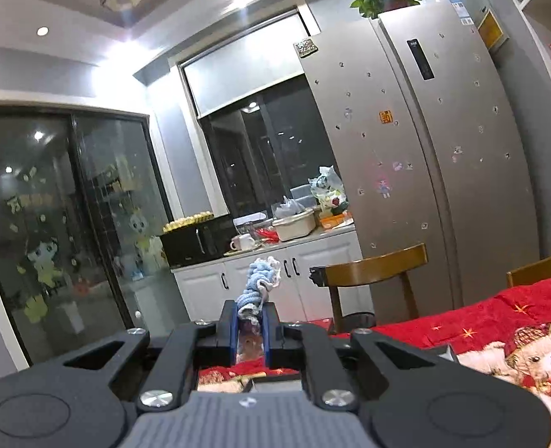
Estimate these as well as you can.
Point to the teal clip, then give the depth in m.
This image doesn't seem to have a teal clip in it.
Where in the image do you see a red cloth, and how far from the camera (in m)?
(481, 315), 0.45 metres
